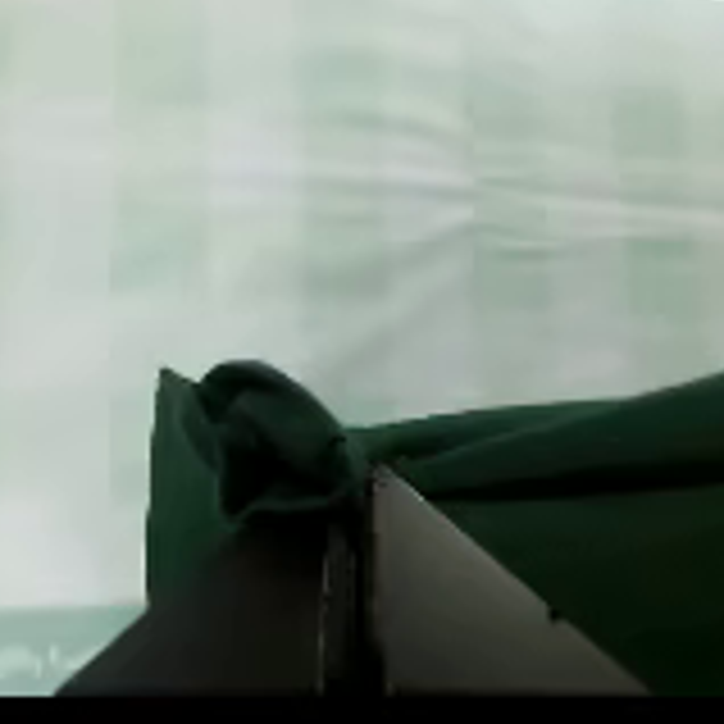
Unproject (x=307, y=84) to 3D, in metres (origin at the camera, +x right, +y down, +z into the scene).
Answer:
(-0.024, -0.122, 0.476)

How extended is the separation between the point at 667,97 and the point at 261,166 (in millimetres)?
210

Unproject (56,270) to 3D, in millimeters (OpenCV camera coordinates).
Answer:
(-119, -36, 428)

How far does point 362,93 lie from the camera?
483mm

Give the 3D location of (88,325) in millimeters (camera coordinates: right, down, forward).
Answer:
(-107, -14, 427)

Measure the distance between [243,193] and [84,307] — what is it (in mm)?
82

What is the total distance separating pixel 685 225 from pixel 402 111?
148mm

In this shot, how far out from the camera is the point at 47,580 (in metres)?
0.41

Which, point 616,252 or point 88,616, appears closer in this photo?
point 88,616

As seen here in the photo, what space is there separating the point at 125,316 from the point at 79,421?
4.5cm

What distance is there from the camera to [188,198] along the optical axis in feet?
1.48

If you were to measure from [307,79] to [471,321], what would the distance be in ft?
0.42

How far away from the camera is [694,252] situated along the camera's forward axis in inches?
20.47

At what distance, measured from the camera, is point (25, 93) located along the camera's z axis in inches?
17.24

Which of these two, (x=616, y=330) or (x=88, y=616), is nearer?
(x=88, y=616)

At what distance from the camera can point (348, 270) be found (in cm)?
46.5

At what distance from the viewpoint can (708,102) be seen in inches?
21.24

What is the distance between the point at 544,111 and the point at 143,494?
0.835 feet

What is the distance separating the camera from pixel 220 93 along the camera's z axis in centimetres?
46.3

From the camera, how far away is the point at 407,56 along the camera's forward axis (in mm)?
494
